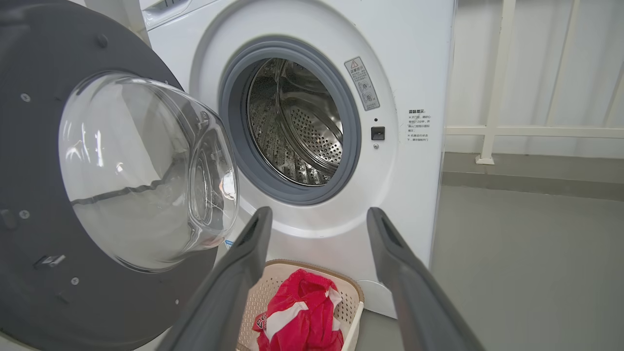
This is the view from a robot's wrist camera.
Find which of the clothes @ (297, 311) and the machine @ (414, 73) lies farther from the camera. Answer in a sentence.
Between the clothes @ (297, 311) and the machine @ (414, 73), the one lying at greater depth is the clothes.
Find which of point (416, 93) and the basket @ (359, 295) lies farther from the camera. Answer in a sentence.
Between point (416, 93) and the basket @ (359, 295), the one lying at greater depth is the basket @ (359, 295).
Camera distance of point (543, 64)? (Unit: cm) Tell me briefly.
The z-distance from the camera to point (543, 64) is 98.1 cm.
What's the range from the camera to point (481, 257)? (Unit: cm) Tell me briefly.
Point (481, 257) is at a depth of 76.3 cm.
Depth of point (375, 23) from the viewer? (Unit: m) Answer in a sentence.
In this image, the depth of point (375, 23) is roughly 0.328 m.
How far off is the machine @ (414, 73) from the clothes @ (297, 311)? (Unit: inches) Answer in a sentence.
The distance from the clothes @ (297, 311) to the machine @ (414, 73) is 19.9 in.
